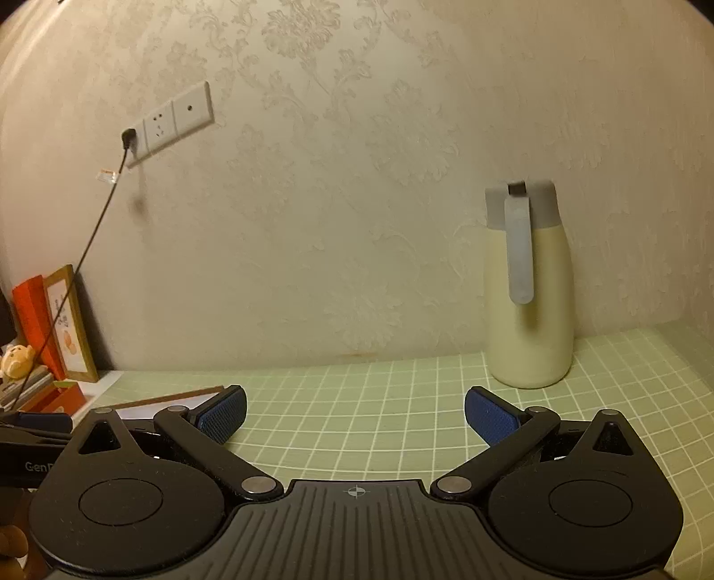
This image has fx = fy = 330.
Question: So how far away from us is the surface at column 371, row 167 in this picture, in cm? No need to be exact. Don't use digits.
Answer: Forty-eight centimetres

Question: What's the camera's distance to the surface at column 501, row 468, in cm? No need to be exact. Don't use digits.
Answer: Six centimetres

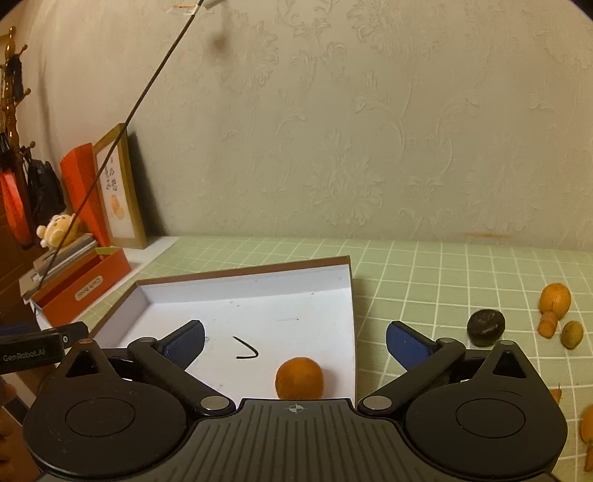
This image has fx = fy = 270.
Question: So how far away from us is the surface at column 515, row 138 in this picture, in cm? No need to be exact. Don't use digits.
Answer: Twenty-six centimetres

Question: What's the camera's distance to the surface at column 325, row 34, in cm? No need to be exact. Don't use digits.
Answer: Thirty-one centimetres

